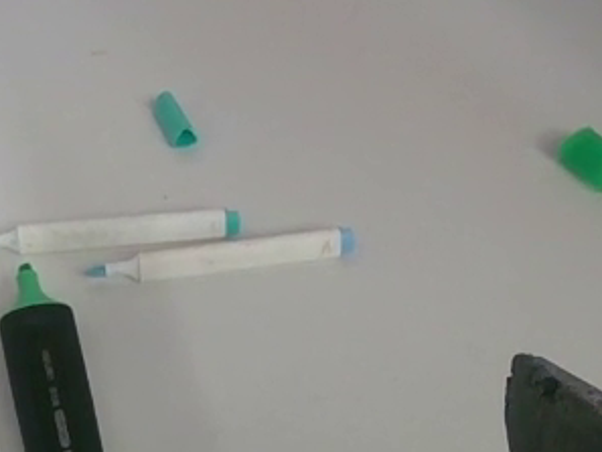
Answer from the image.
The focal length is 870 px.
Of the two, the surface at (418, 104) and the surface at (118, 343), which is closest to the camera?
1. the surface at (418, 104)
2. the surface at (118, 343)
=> 2
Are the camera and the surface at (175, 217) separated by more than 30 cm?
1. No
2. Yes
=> 2
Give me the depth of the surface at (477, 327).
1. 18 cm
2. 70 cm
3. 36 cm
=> 3
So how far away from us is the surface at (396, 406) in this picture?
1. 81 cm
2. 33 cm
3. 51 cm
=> 2
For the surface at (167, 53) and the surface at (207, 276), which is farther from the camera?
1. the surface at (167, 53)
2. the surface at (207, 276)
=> 1
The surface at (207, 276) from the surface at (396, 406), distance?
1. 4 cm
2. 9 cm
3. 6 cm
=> 2
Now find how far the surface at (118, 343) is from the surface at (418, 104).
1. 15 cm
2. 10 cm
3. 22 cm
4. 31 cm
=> 3
